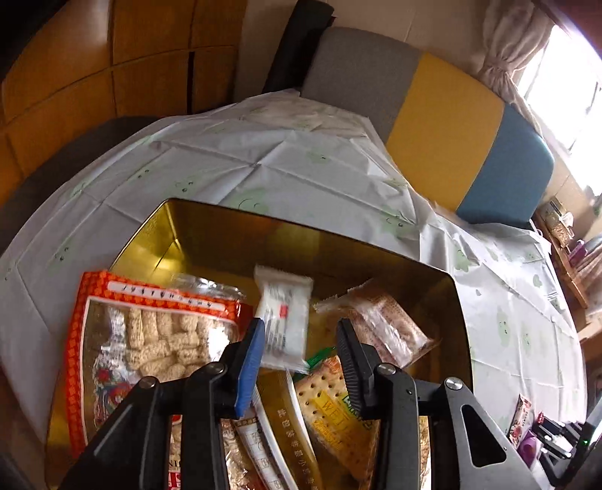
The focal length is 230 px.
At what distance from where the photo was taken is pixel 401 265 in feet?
0.619

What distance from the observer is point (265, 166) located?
30.7cm

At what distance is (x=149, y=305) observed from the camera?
0.424ft

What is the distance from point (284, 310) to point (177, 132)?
408mm

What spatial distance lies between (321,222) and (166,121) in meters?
0.437

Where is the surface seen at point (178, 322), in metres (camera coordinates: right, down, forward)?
(-0.079, 0.039, 0.134)

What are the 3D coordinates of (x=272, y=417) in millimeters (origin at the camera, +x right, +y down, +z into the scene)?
(-16, 92, 116)

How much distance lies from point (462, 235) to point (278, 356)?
360 mm

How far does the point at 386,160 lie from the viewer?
439 millimetres

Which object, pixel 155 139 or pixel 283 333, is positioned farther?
pixel 155 139

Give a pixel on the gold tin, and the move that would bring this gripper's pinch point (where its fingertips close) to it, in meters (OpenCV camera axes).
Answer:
(196,234), offset (-0.096, -0.061, 0.069)

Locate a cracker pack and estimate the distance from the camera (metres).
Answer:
[331, 411], 0.127 metres

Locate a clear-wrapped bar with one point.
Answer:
[380,324]

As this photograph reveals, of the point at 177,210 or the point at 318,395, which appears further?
the point at 177,210

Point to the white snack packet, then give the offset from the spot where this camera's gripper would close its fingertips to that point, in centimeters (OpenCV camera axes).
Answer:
(284,317), offset (-1.0, 0.2, 2.5)

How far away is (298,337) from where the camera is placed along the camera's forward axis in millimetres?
146

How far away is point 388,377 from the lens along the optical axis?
6.8 centimetres

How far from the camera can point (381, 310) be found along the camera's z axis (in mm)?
177

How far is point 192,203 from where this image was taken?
176mm

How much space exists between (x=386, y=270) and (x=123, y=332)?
21.1cm
